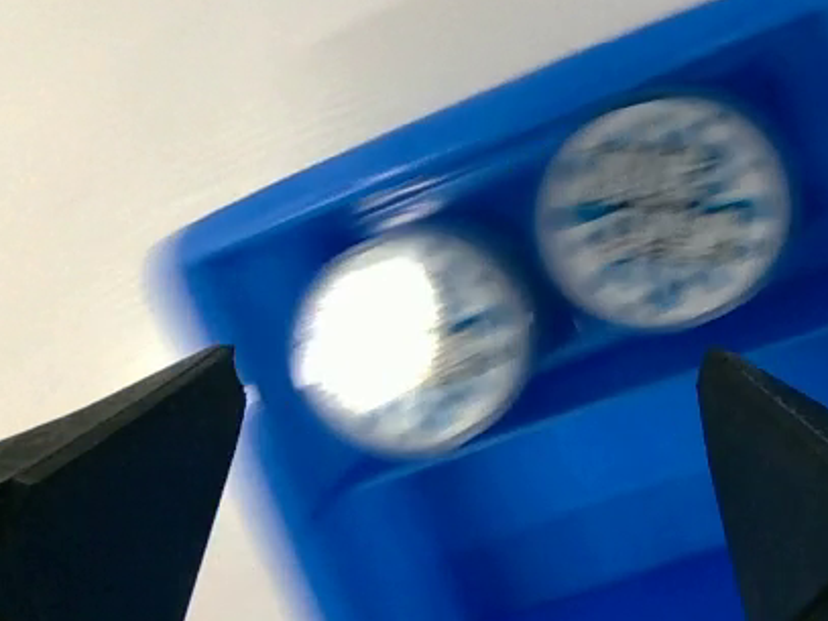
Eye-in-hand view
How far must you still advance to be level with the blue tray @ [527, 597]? approximately 1.8 cm
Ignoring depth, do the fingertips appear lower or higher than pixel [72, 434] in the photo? higher
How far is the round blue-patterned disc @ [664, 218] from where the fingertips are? approximately 8.4 cm
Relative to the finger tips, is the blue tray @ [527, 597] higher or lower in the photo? lower
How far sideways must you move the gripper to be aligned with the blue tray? right: 1.7 cm
